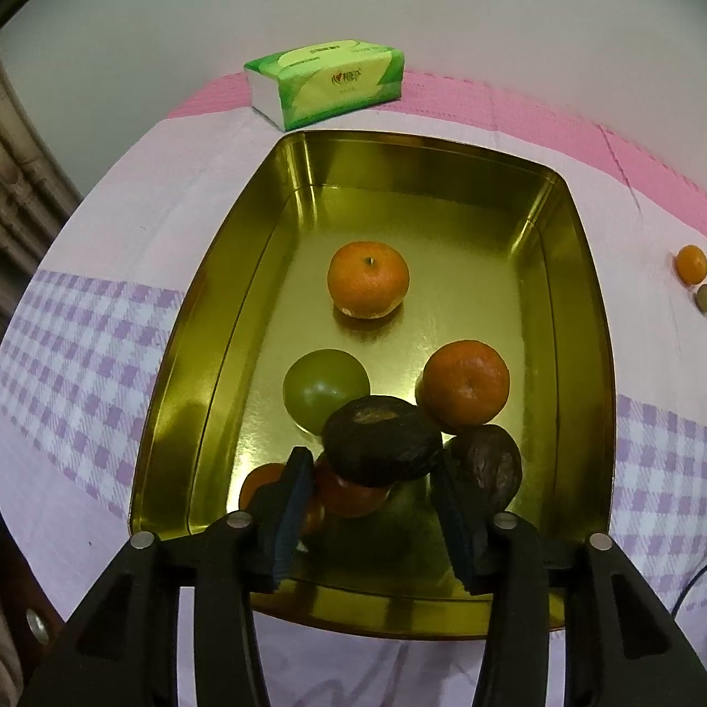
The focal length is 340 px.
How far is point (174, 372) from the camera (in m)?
0.118
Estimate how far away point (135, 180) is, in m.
0.232
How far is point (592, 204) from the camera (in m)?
0.212
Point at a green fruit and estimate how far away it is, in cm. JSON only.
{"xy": [325, 386], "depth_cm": 12.6}
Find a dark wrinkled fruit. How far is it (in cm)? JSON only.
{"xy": [382, 441], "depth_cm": 10.3}
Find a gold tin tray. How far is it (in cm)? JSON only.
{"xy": [194, 376], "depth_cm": 13.4}
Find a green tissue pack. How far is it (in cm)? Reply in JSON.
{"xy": [325, 82], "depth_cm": 21.1}
